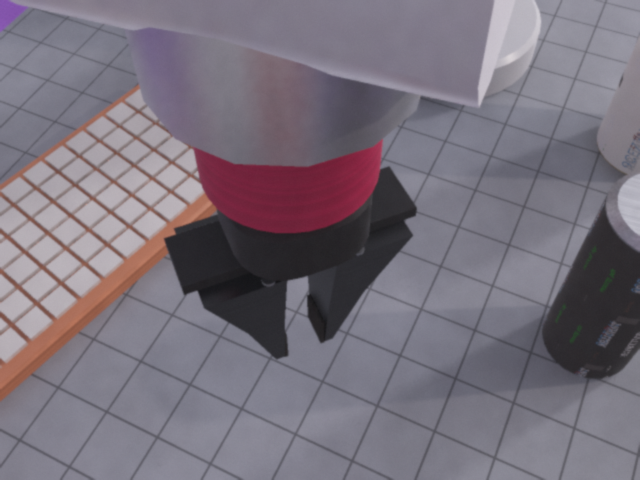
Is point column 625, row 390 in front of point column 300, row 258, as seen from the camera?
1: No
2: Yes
1
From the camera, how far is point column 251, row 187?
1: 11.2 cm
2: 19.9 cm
2
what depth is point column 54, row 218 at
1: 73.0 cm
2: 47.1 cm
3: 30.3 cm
2
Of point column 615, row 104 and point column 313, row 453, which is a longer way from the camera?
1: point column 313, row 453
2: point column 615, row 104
2
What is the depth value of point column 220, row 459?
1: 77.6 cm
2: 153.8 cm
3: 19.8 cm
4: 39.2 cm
4
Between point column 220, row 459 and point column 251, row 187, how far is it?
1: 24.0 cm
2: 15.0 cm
1
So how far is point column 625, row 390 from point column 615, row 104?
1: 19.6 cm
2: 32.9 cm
1
